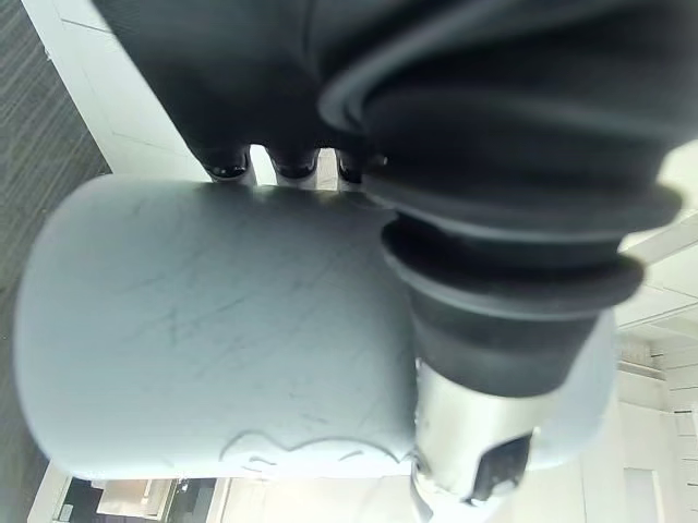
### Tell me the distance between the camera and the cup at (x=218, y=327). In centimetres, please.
7.5

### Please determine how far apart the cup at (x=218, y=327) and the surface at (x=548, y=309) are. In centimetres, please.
6.6

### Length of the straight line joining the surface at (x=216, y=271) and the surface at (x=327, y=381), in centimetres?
3.7

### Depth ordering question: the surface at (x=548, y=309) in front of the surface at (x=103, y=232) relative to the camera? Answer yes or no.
yes

